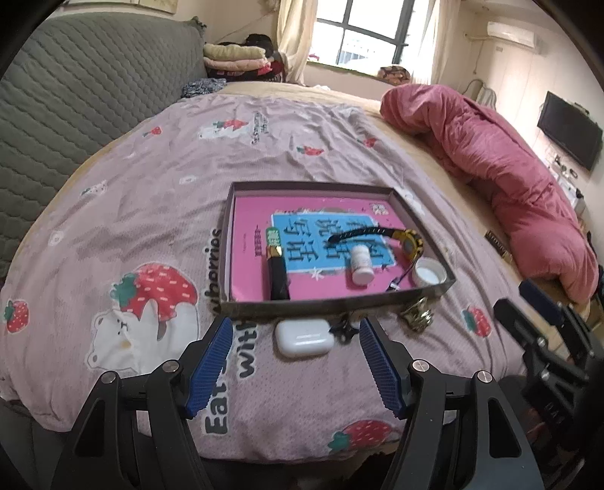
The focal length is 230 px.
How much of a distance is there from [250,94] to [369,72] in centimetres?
220.2

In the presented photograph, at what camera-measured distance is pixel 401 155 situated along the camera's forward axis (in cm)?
56.5

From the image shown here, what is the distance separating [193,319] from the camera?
8.75 inches

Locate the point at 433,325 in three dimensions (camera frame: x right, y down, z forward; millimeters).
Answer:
(179, 89, 262)

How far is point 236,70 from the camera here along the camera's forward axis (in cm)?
131.3

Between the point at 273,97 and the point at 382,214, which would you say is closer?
the point at 382,214

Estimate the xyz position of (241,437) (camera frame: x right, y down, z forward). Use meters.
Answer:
(-0.052, 0.165, 0.164)

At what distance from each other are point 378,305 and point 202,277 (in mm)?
215

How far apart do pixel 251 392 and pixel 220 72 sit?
2.012 meters

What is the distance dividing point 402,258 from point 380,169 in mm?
325

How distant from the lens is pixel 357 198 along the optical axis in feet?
1.365

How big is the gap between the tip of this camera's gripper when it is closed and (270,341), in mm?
113

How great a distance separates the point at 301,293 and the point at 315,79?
2.962m

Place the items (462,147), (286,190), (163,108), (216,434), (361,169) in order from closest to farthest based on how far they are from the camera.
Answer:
1. (216,434)
2. (286,190)
3. (361,169)
4. (462,147)
5. (163,108)

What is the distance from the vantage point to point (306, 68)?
2.108 m

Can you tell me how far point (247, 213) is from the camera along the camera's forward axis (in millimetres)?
348

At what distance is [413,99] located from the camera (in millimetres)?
753

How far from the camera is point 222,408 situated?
17.5 centimetres

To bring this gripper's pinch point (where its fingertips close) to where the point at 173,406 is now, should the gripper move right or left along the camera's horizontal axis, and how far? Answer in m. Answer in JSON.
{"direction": "left", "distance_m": 0.038}

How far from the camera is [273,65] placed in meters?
1.563

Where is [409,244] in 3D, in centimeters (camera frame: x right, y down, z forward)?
(16.0, -2.1, 30.8)

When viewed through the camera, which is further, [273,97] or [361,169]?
[273,97]

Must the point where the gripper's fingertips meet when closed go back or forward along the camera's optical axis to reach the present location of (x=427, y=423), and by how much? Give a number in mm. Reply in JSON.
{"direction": "back", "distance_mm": 84}

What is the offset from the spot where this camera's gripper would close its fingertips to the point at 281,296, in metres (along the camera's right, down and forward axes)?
(-0.017, 0.004, 0.109)

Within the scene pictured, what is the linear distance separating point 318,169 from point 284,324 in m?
0.366

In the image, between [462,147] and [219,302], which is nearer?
[219,302]

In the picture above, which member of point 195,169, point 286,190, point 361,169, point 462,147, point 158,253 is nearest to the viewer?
point 158,253
